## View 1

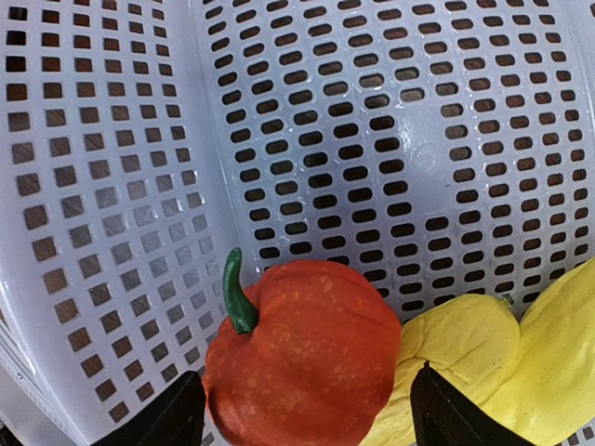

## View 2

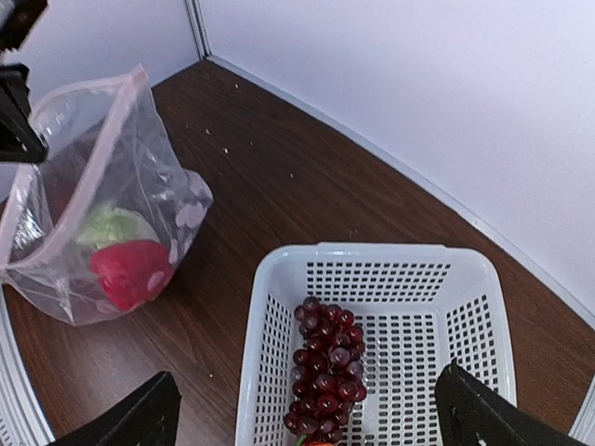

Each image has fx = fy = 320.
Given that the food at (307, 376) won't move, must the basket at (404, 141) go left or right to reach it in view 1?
left
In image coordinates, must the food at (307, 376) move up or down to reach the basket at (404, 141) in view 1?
up
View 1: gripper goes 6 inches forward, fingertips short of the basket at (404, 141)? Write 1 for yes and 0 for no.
0
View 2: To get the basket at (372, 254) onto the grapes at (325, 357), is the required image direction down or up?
down
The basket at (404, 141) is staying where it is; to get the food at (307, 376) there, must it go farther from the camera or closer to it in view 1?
farther
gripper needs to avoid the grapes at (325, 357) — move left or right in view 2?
left
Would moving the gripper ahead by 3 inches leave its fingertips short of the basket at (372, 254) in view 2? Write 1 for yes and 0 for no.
1
